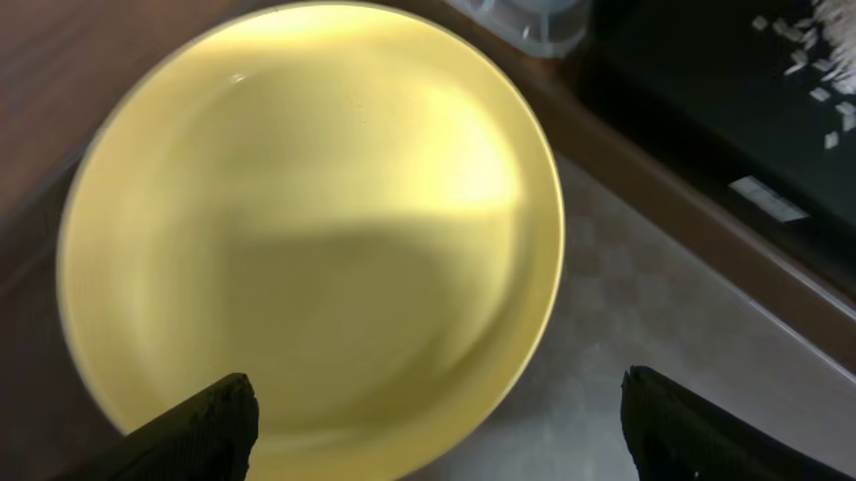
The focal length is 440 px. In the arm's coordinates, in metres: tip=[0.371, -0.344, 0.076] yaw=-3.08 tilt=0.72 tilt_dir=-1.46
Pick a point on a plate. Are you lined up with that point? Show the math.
Plate: pixel (309, 227)
Where the gripper would land, going straight down: (437, 380)
Gap right in the image ~ -0.052 m
Gap up in the image ~ 0.059 m
Image right, in the arm's axes = (cos(yaw), sin(yaw)) = (cos(-3.08), sin(-3.08)) = (-0.998, -0.062)
Image up, in the arm's axes = (-sin(yaw), cos(yaw)) = (0.062, -0.998)
Move = gap right * image right + gap up * image up = -0.052 * (-0.998, -0.062) + 0.059 * (0.062, -0.998) = (0.056, -0.056) m
Target = tip + move = (0.371, -0.344) + (0.056, -0.056) = (0.427, -0.400) m
Distance to move = sqrt(0.056**2 + (-0.056)**2) = 0.079 m
Lined up (within 0.02 m)? 0.079 >= 0.02, so no
